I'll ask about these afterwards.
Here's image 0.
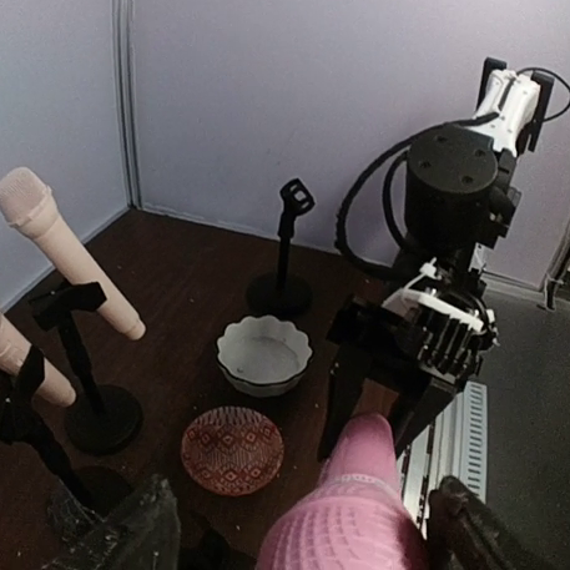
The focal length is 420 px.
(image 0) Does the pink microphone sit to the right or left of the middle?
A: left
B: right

A

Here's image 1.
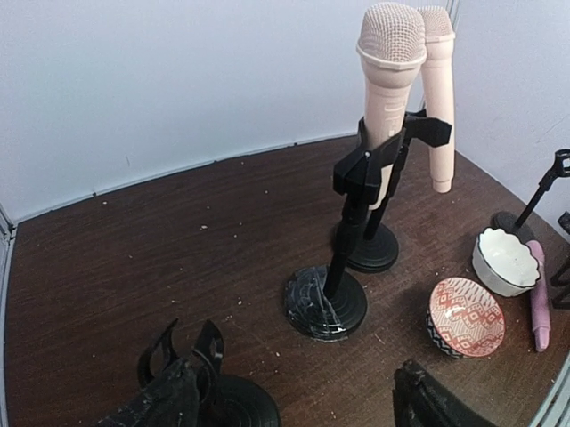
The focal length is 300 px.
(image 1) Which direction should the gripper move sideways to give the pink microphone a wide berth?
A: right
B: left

B

